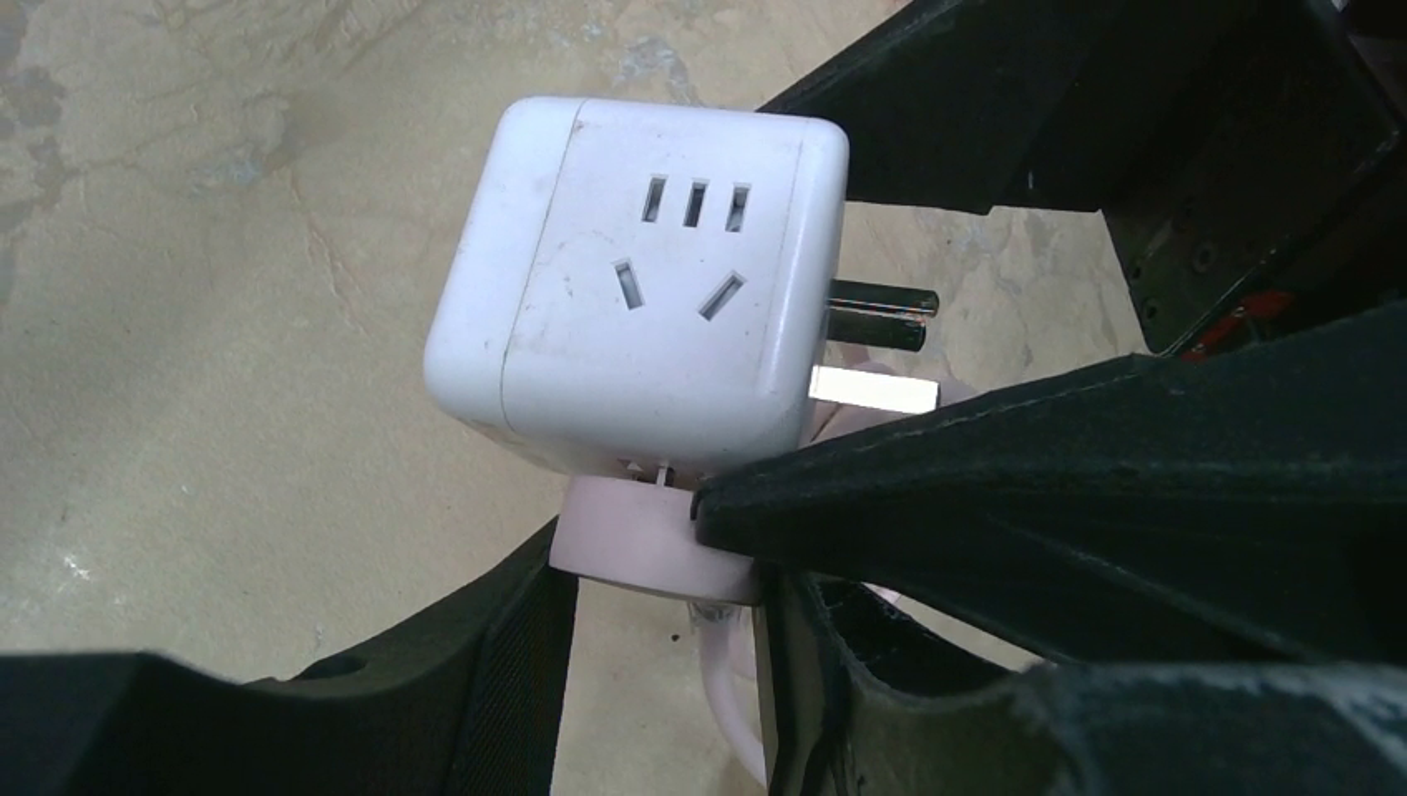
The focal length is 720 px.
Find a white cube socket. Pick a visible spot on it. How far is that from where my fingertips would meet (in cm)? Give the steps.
Where the fingertips would meet: pixel (676, 521), depth ≈ 14.8 cm
White cube socket: pixel (623, 349), depth ≈ 9.9 cm
Forward = object depth - fingertip depth = 9.9 - 14.8 = -4.9 cm
Right of the fingertips ≈ -0.5 cm
Down from the fingertips ≈ -3.2 cm
Total distance = √(forward² + right² + down²) = √((-4.9)² + (-0.5)² + (-3.2)²) = 5.9 cm
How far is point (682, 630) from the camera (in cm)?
25.2
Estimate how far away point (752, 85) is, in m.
0.306
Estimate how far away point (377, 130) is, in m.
0.251
